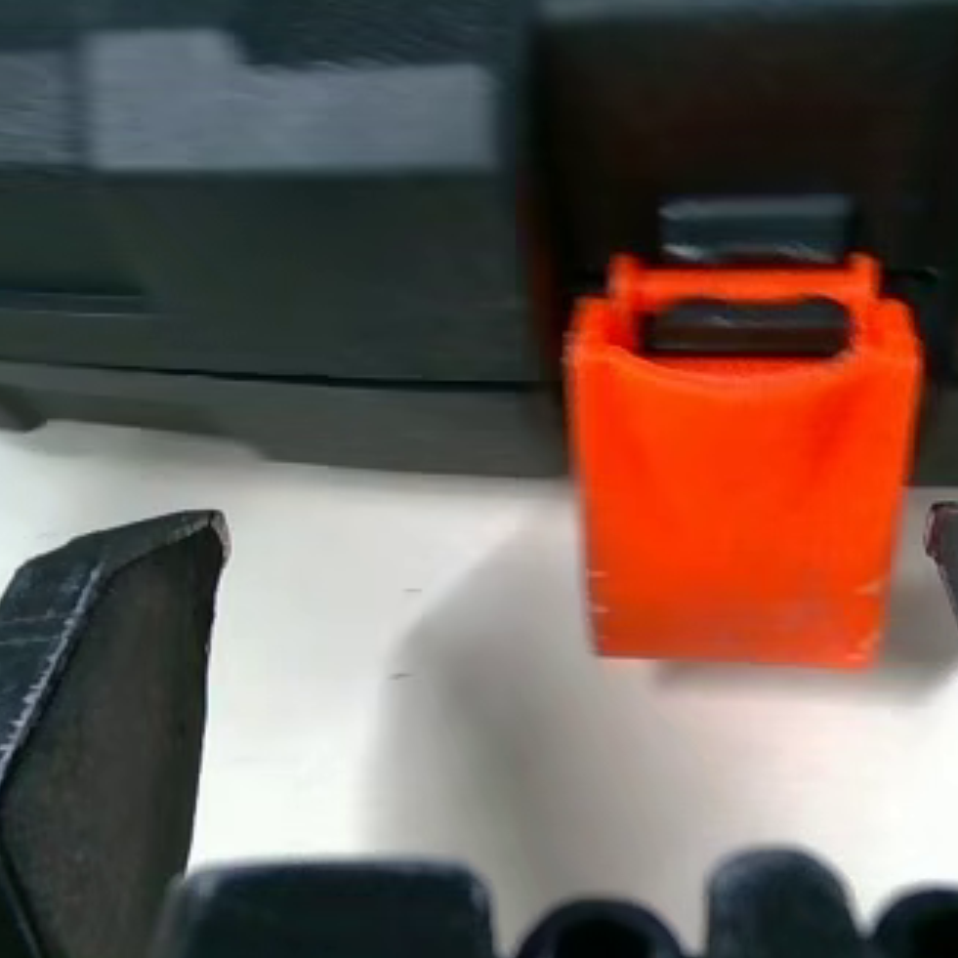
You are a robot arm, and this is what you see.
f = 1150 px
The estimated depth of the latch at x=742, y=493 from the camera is 4.0in.
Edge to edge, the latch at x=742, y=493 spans 1.2in.
